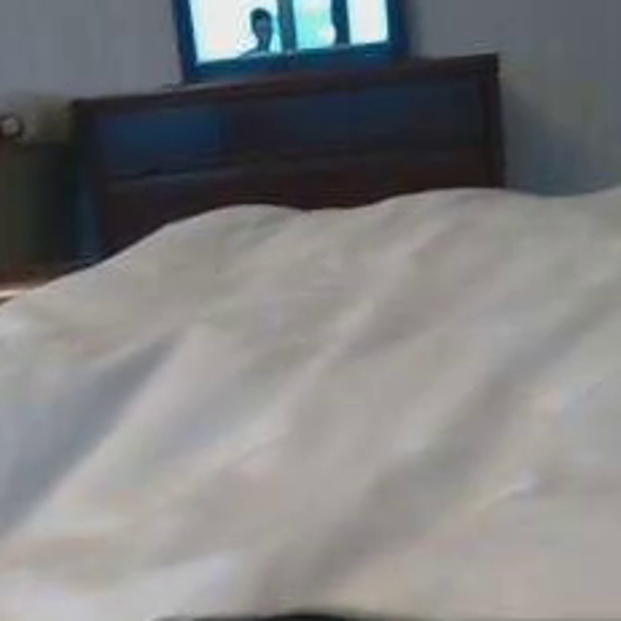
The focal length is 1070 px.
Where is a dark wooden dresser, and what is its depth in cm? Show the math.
Location: (307, 141)
Opposite edges: (78, 180), (499, 123)
Span in pixels = √((499 - 78)² + (180 - 123)²) = 425 px
Real span ≈ 115.3 cm
Distance from the camera = focal length · real span / span in pixels = 1070 · 115.3 / 425 = 290.3 cm
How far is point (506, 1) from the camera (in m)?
3.22
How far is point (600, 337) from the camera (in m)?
0.52
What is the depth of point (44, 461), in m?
0.45
